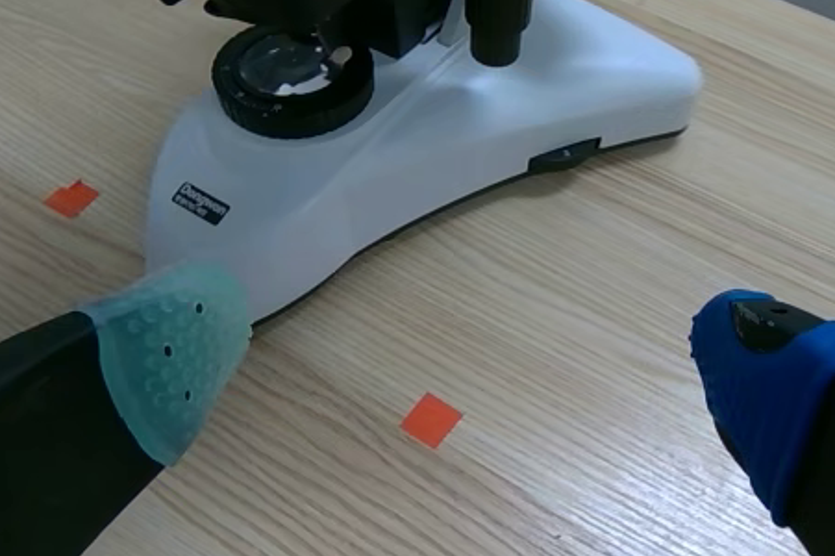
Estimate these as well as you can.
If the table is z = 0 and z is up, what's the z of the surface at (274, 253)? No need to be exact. Its height is 0.05m.
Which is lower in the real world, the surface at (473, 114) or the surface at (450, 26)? The surface at (473, 114) is lower.
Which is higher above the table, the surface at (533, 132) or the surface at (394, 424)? The surface at (533, 132) is higher.
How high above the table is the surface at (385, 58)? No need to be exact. It's 0.08m up.
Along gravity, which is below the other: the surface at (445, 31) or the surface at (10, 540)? The surface at (445, 31) is lower.
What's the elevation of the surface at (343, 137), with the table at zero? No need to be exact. It's 0.07m up.
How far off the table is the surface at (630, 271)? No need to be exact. Its height is 0.00m.
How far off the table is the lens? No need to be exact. It's 0.29m up.
